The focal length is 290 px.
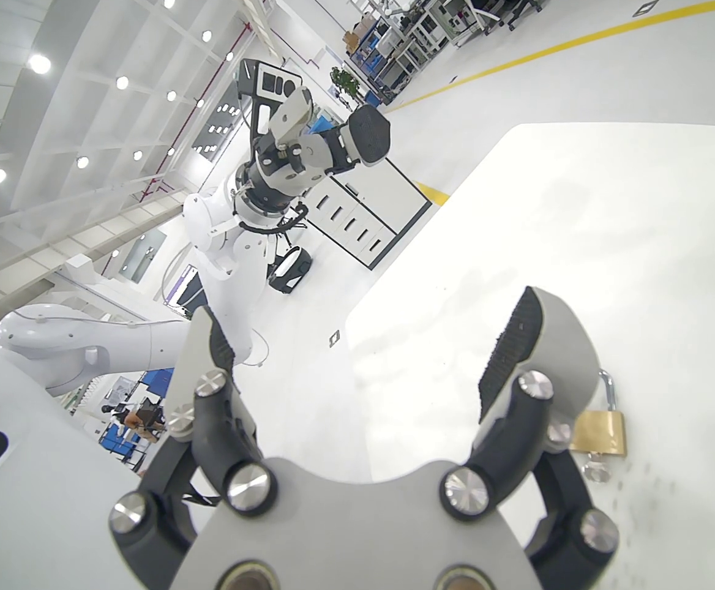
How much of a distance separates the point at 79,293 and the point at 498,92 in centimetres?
575.9

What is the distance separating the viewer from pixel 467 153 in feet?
7.607

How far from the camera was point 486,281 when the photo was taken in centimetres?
43.6

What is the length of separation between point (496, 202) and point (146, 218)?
642.3 cm

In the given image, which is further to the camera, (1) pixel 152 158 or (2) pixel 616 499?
(1) pixel 152 158

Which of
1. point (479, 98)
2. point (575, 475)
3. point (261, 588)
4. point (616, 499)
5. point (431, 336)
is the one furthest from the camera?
point (479, 98)

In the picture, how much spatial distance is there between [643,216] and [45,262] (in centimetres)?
582.0

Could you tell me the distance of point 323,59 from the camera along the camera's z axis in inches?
213.04

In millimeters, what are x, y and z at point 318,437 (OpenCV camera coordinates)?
(-243, 921, 1892)

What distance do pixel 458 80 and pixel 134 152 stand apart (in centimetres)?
512.3

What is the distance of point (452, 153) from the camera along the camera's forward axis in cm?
254.9

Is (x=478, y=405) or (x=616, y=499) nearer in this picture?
(x=616, y=499)

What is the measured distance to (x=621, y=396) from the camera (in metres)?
0.238

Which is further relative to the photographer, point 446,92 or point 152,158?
point 152,158

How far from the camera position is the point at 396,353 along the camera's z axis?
1.669 feet

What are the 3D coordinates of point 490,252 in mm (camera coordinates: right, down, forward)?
(210, -68, 463)

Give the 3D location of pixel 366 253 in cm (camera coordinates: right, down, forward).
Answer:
(9.6, -36.1, 252.2)

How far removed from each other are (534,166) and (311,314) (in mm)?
2860

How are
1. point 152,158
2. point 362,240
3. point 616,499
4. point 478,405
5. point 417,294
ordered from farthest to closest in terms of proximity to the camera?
point 152,158, point 362,240, point 417,294, point 478,405, point 616,499

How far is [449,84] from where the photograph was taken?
3705 mm

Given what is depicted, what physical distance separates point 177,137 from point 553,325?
22.843ft

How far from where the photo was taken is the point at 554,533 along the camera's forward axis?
64 millimetres

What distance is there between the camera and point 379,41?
4712mm
